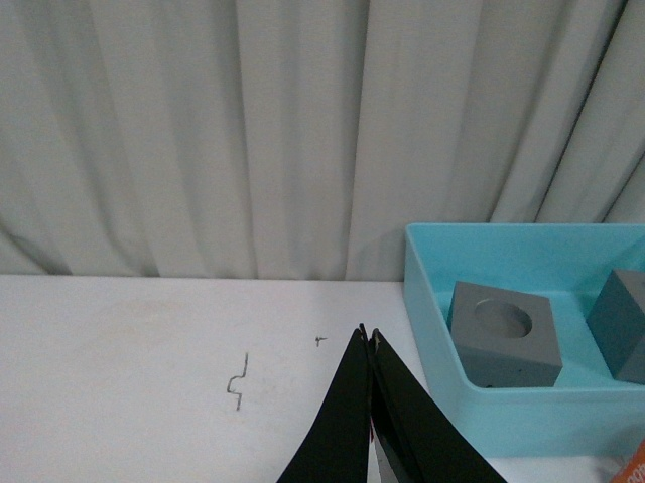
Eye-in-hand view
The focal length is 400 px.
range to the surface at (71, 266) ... 21.2 inches
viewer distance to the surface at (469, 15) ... 13.6 inches
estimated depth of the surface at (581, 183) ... 17.7 inches
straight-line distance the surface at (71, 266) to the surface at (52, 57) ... 10.9 inches
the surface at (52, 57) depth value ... 14.7 inches
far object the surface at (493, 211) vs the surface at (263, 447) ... The surface at (493, 211)
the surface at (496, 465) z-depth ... 13.3 inches
